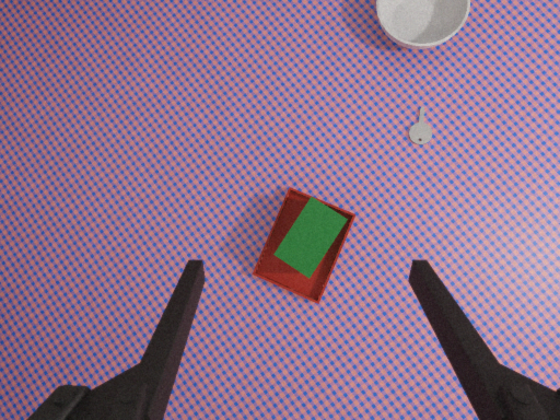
Report the point-to-point distance between pixel (x=2, y=228) and the key at (x=420, y=130).
56 centimetres.
Range to the key at (x=420, y=130)?
42 centimetres.
Compute the depth of the bowl at (x=421, y=21) in camera coordinates.
44 centimetres.
Along the viewing direction, how far away is the block at (x=311, y=236)?
37 centimetres.
Is pixel (x=312, y=263) or is pixel (x=23, y=109) the farther one from the camera?
Pixel (x=23, y=109).
the depth at pixel (x=74, y=181)?
46 centimetres.
